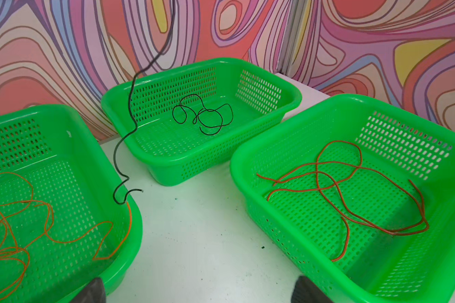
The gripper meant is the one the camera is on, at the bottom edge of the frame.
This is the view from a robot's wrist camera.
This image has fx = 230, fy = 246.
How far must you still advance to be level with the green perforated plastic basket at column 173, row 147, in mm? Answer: approx. 401mm
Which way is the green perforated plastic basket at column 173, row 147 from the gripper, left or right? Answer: left
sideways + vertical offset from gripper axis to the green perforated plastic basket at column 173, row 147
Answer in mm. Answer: left: 51mm, down: 115mm
